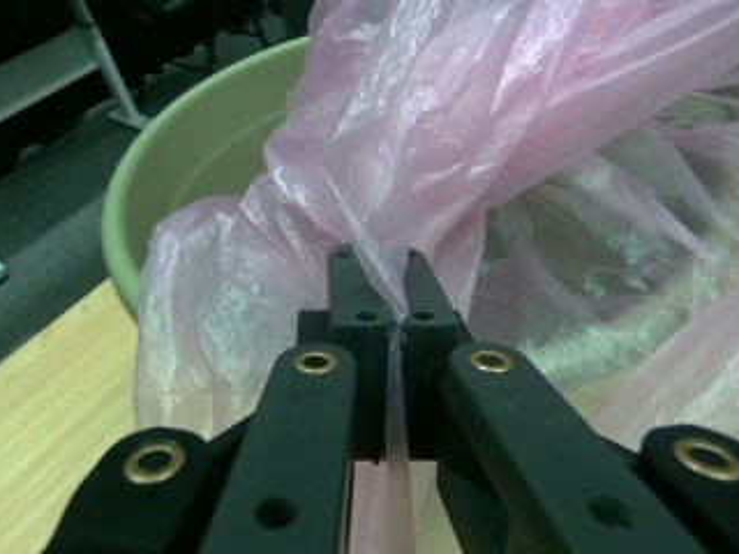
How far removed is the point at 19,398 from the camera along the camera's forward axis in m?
0.36

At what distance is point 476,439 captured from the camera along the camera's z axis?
2.65 inches

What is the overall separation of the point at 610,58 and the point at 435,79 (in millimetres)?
45

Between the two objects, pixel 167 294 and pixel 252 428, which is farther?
pixel 167 294

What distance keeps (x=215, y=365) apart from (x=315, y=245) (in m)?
0.04

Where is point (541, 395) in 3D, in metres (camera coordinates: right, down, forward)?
(0.023, 0.016, 0.069)

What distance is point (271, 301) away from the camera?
0.13 m

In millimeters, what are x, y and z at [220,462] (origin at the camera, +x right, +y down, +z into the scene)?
(-19, 23, 61)

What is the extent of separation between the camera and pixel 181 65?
7.151ft

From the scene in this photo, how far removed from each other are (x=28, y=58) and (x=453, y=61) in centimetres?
200.2

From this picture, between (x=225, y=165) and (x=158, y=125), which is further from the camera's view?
(x=225, y=165)

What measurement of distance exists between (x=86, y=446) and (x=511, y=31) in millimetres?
350

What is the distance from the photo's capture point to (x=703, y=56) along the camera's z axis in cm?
13.0

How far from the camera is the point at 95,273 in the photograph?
140.9 cm

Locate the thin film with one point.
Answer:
[490,174]

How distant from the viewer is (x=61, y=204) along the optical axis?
5.443 ft

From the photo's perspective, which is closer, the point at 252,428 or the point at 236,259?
the point at 252,428

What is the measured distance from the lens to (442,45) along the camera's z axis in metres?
0.14
